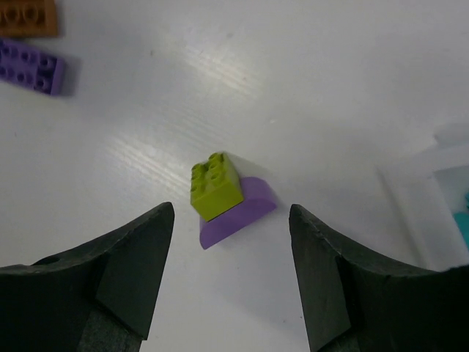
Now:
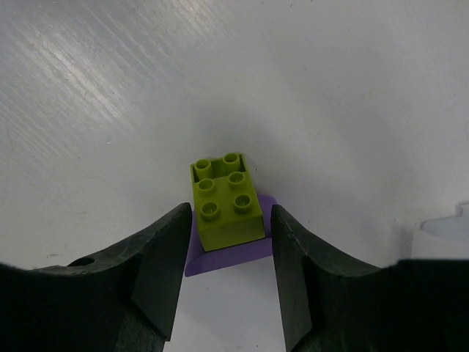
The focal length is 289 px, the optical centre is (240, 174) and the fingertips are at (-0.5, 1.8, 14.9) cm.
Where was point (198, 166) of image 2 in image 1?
[193, 168]
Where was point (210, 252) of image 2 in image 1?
[211, 221]
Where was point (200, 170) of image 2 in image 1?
[194, 170]
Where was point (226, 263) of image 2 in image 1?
[229, 231]
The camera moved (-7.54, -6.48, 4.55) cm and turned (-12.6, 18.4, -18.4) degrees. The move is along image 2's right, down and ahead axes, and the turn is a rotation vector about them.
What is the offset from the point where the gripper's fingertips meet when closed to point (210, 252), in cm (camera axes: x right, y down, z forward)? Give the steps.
In image 1: (211, 221)
Lens distortion: small
Without the rotation = (211, 221) rotated by (12.6, -18.4, 18.4) degrees = (108, 131)
Parallax in y = 131 − 252 = -121 px
Pixels from centre = 131 − 174 = -43 px
Depth = (focal length × move down − pixels from centre × move ahead) ÷ parallax = (289 × (-6.48) − (-43) × 4.55) ÷ (-121) = (-1872.72 − (-195.65)) ÷ (-121) = -1677.07 ÷ (-121) = 13.9 cm
Right of the camera = (x − centre x) × depth ÷ focal length = (210 − 240) × 13.9 ÷ 289 = -1.4 cm
Down from the camera = (y − centre y) × depth ÷ focal length = (252 − 174) × 13.9 ÷ 289 = 3.8 cm
Offset = (right, down, depth) − fingertips = (-1.4, 3.8, 13.9) − (-0.5, 1.8, 14.9) = (-0.9, 2.0, -1.0) cm
Between the fingers? yes
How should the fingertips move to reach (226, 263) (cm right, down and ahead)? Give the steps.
In image 1: (229, 231)
Lens distortion: small
Without the rotation = (229, 231) rotated by (12.6, -18.4, 18.4) degrees = (125, 147)
Parallax in y = 147 − 263 = -116 px
Pixels from centre = 147 − 174 = -27 px
Depth = (focal length × move down − pixels from centre × move ahead) ÷ parallax = (289 × (-6.48) − (-27) × 4.55) ÷ (-116) = (-1872.72 − (-122.85)) ÷ (-116) = -1749.87 ÷ (-116) = 15.1 cm
Right of the camera = (x − centre x) × depth ÷ focal length = (226 − 240) × 15.1 ÷ 289 = -0.7 cm
Down from the camera = (y − centre y) × depth ÷ focal length = (263 − 174) × 15.1 ÷ 289 = 4.7 cm
Offset = (right, down, depth) − fingertips = (-0.7, 4.7, 15.1) − (-0.5, 1.8, 14.9) = (-0.2, 2.9, 0.2) cm
Between the fingers? no
